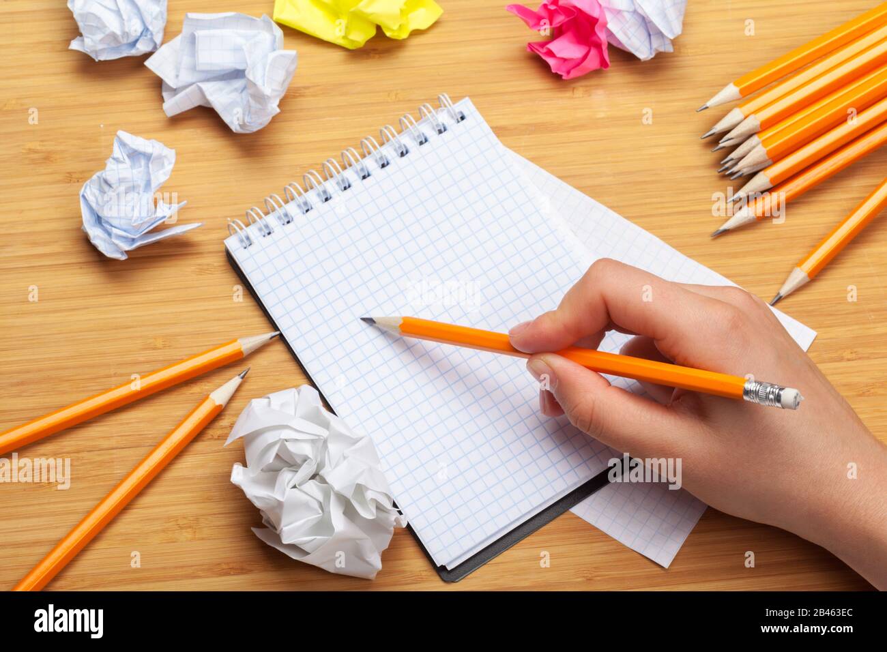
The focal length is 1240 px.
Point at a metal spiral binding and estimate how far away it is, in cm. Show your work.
Location: (340, 171)
Opposite edges: (230, 233), (453, 106)
Size in the image = √((453 − 230)² + (233 − 106)²) = 257 px
Physical size ≈ 10.7 cm
Depth = focal length × physical size / size in the image = 1240 × 10.7 / 257 = 51.6 cm
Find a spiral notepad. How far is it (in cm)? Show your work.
Location: (456, 273)
Opposite edges: (372, 140), (518, 539)
Size in the image = √((518 − 372)² + (539 − 140)²) = 425 px
Physical size ≈ 17.4 cm
Depth = focal length × physical size / size in the image = 1240 × 17.4 / 425 = 50.8 cm
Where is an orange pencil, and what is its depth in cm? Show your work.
Location: (598, 363)
Opposite edges: (364, 316), (800, 398)
Size in the image = √((800 − 364)² + (398 − 316)²) = 444 px
Physical size ≈ 16.4 cm
Depth = focal length × physical size / size in the image = 1240 × 16.4 / 444 = 45.8 cm
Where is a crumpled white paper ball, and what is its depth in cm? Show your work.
Location: (314, 484)
Opposite edges: (256, 399), (374, 575)
Size in the image = √((374 − 256)² + (575 − 399)²) = 212 px
Physical size ≈ 8.1 cm
Depth = focal length × physical size / size in the image = 1240 × 8.1 / 212 = 47.4 cm
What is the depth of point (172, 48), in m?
0.52
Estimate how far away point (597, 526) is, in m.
0.49
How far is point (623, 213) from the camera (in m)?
0.52
